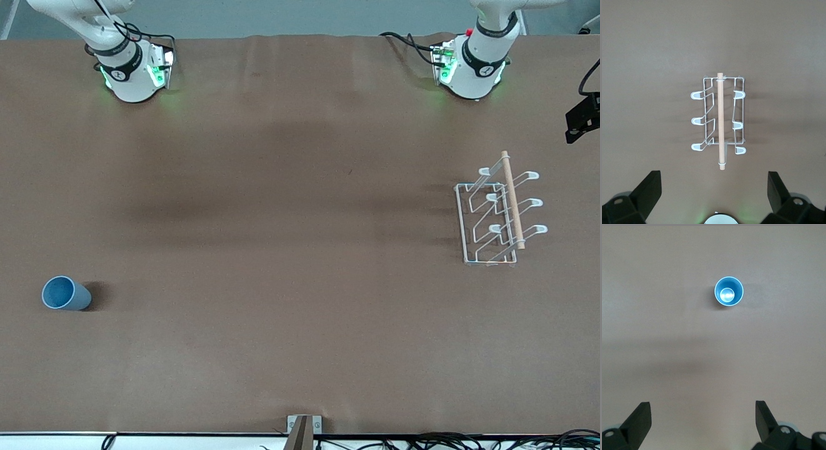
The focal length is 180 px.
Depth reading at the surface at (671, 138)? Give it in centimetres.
About 66.3 centimetres
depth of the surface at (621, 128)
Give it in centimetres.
About 67.6 centimetres
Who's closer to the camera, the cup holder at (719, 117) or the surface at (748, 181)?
The cup holder at (719, 117)
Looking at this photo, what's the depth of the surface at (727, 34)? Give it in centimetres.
About 57.1 centimetres
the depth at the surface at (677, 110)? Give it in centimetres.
About 64.0 centimetres
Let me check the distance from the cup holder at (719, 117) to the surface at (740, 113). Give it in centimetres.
About 18.7 centimetres
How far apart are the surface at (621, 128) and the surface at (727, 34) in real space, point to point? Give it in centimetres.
About 49.6 centimetres
